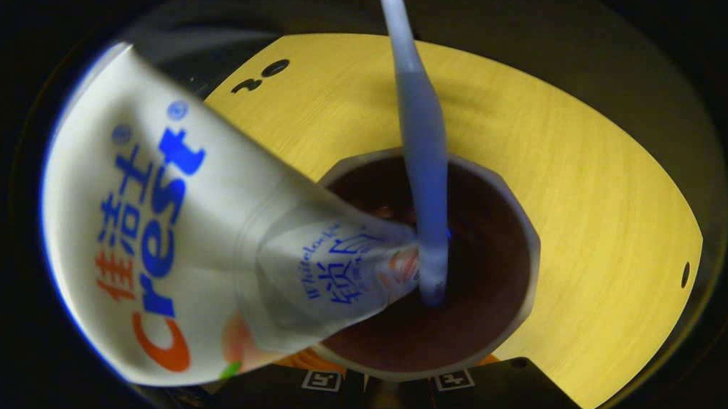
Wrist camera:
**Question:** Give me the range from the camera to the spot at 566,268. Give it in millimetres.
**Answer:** about 145 millimetres

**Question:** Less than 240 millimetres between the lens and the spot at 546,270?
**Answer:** yep

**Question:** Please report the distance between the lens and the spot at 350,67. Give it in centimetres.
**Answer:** about 27 centimetres

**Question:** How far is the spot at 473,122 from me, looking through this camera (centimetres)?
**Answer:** about 21 centimetres

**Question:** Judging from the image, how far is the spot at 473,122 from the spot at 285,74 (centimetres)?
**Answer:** about 30 centimetres

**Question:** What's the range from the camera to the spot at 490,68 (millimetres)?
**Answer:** about 223 millimetres

